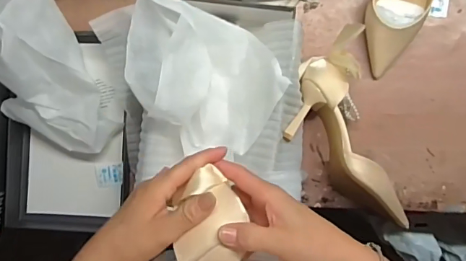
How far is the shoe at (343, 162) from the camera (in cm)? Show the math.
Edge pixels: (352, 23), (401, 228)
Actual size parallel to the image plane: about 29.7 cm
Size in pixels = sqrt((401 - 352)^2 + (228 - 23)^2) = 211 px
Focal length: about 430 px
Depth = focal length * actual size / size in pixels = 430 * 29.7 / 211 = 60.5 cm
